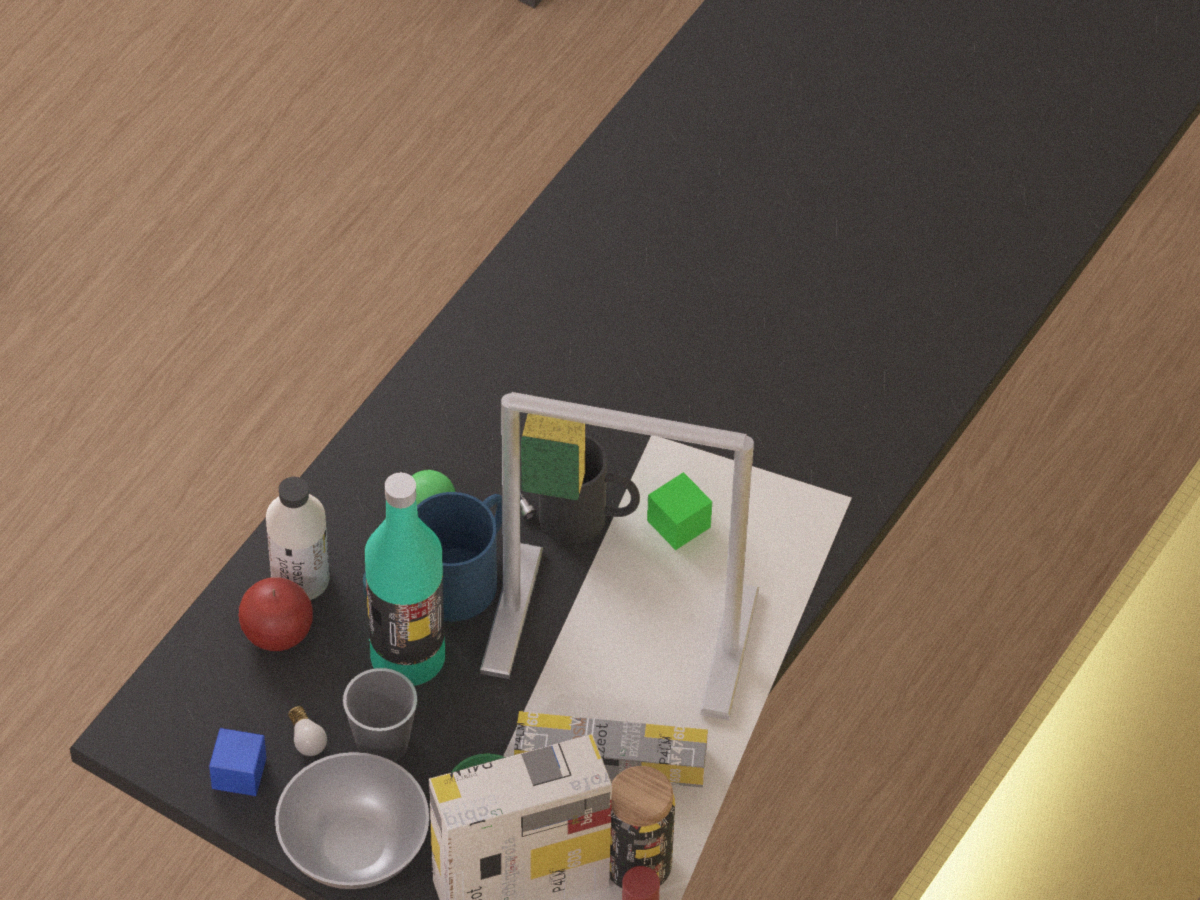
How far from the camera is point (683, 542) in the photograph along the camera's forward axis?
14.458ft

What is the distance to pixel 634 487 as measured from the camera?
435.8 centimetres

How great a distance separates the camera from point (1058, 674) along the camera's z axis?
3.781 metres

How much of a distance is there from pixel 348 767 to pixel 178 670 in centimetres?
22.8

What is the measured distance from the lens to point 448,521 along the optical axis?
4.361 meters

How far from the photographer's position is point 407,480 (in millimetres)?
4087

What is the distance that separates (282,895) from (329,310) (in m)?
0.875

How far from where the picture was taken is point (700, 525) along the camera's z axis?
4.406m

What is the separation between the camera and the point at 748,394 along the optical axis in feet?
14.848

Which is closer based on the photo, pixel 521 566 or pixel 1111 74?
pixel 521 566

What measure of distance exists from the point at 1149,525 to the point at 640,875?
147.2 centimetres

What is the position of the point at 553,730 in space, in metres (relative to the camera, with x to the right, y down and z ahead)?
(-0.046, 0.279, 4.232)

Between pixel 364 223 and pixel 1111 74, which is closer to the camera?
pixel 1111 74

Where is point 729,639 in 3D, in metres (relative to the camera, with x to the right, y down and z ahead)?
(0.131, 0.192, 4.298)

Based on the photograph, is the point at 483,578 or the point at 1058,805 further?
the point at 483,578

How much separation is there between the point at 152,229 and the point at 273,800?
1567mm

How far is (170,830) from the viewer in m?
5.099
